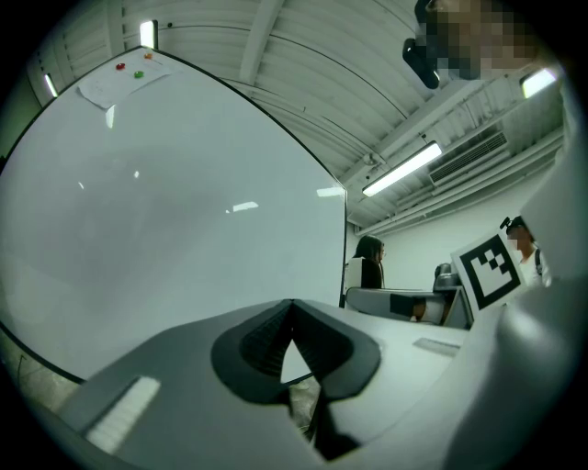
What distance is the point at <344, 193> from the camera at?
27in.
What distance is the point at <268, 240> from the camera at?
13in.
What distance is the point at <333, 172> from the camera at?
76in.
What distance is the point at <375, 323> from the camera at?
2in.
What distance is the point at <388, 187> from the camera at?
74in.
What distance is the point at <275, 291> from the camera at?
13in.
